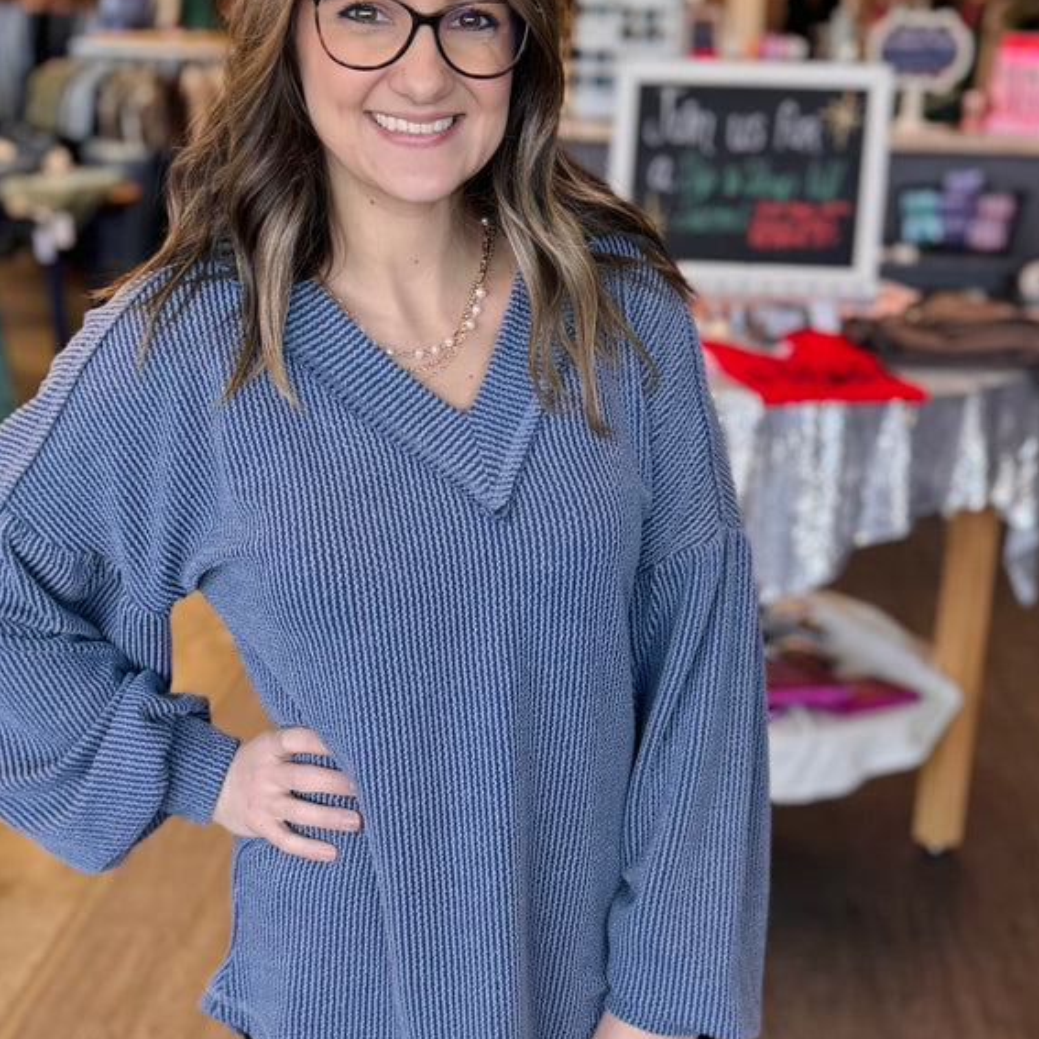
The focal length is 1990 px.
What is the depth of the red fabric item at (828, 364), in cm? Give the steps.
Opposite edges: (702, 342), (926, 396)
True span ≈ 32.8 cm
Apparent span = √((926 − 702)² + (396 − 342)²) = 230 px
Distance from the camera = focal length × true span ÷ apparent span = 1990 × 32.8 ÷ 230 = 283.8 cm
